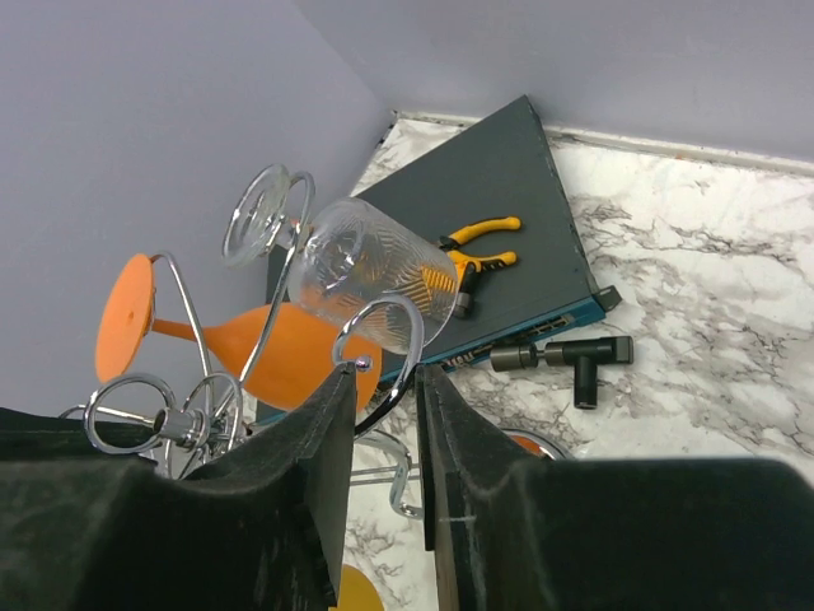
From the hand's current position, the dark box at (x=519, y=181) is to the right.
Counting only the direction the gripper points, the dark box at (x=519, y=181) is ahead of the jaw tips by 369 mm.
